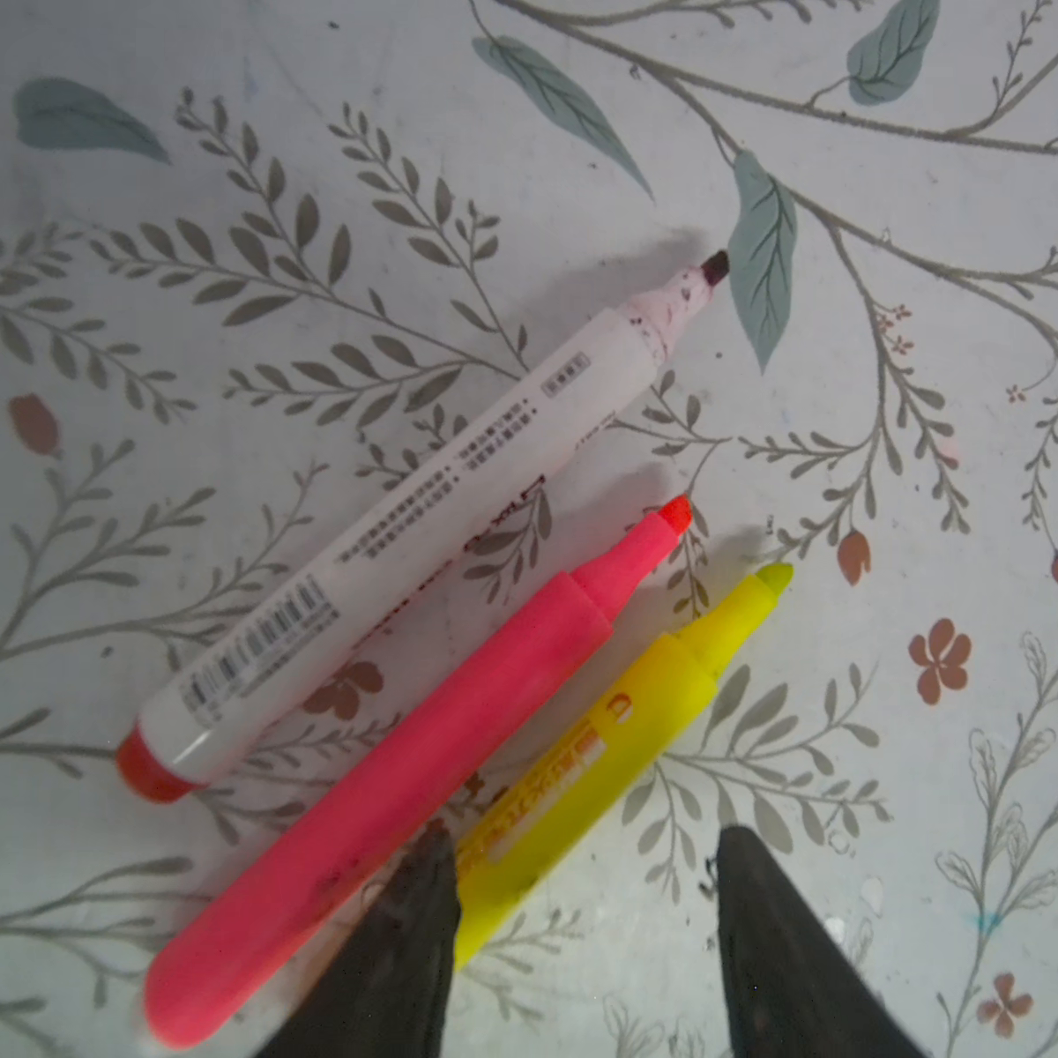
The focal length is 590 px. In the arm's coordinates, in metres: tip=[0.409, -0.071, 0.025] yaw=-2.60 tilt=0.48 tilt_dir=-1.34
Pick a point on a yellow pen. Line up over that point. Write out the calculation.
Yellow pen: at (604, 741)
Where the gripper would land: (579, 825)
Error right in the picture ≈ 0.005 m
Error up in the picture ≈ 0.014 m
Picture right, in the arm's axes = (cos(yaw), sin(yaw)) = (cos(-2.60), sin(-2.60)) = (-0.857, -0.516)
Picture up, in the arm's axes = (-sin(yaw), cos(yaw)) = (0.516, -0.857)
Move = error right × picture right + error up × picture up = 0.005 × (-0.857, -0.516) + 0.014 × (0.516, -0.857) = (0.003, -0.015) m
Target = tip + move = (0.409, -0.071) + (0.003, -0.015) = (0.412, -0.086) m
Distance to move = √(0.003² + (-0.015)²) = 0.015 m
Lined up before the move (within 0.02 m)? 0.015 < 0.02, so yes
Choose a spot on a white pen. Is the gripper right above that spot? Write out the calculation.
White pen: at (392, 567)
Where the gripper would land: (579, 825)
Error right in the picture ≈ -0.031 m
Error up in the picture ≈ 0.043 m
Picture right, in the arm's axes = (cos(yaw), sin(yaw)) = (cos(-2.60), sin(-2.60)) = (-0.857, -0.516)
Picture up, in the arm's axes = (-sin(yaw), cos(yaw)) = (0.516, -0.857)
Move = error right × picture right + error up × picture up = -0.031 × (-0.857, -0.516) + 0.043 × (0.516, -0.857) = (0.049, -0.021) m
Target = tip + move = (0.409, -0.071) + (0.049, -0.021) = (0.458, -0.092) m
Distance to move = √(0.049² + (-0.021)²) = 0.053 m
Lined up (within 0.02 m)? 0.053 ≥ 0.02, so no
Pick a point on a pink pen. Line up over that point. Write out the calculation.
Pink pen: at (421, 761)
Where the gripper would land: (579, 825)
Error right in the picture ≈ -0.028 m
Error up in the picture ≈ 0.012 m
Picture right, in the arm's axes = (cos(yaw), sin(yaw)) = (cos(-2.60), sin(-2.60)) = (-0.857, -0.516)
Picture up, in the arm's axes = (-sin(yaw), cos(yaw)) = (0.516, -0.857)
Move = error right × picture right + error up × picture up = -0.028 × (-0.857, -0.516) + 0.012 × (0.516, -0.857) = (0.030, 0.004) m
Target = tip + move = (0.409, -0.071) + (0.030, 0.004) = (0.439, -0.067) m
Distance to move = √(0.030² + 0.004²) = 0.030 m
Lined up before the move (within 0.02 m)? 0.030 ≥ 0.02, so no
